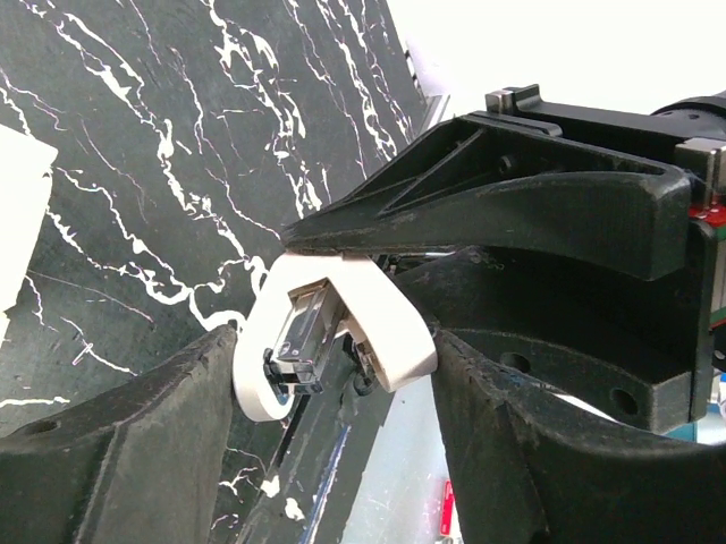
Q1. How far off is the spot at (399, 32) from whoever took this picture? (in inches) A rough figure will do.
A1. approximately 21 inches

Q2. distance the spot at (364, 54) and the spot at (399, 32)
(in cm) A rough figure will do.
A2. approximately 10 centimetres

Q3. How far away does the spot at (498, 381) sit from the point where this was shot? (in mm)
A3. approximately 99 millimetres

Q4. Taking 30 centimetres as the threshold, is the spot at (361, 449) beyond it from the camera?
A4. yes

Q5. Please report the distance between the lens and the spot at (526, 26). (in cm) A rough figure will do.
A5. approximately 54 centimetres

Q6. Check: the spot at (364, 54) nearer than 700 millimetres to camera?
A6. yes

